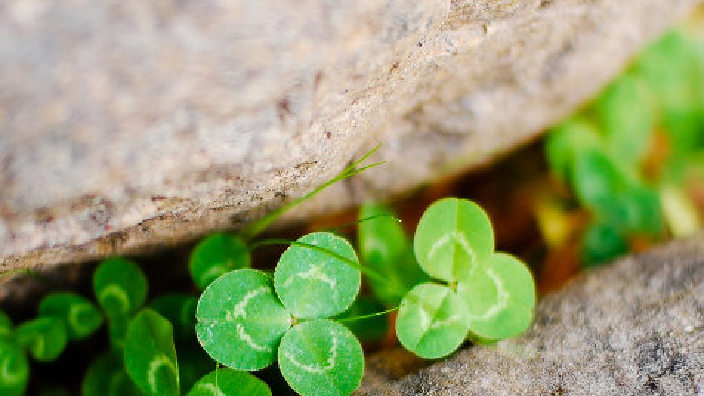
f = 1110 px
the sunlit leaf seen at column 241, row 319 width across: 17 millimeters
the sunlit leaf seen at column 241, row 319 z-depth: 197 millimeters
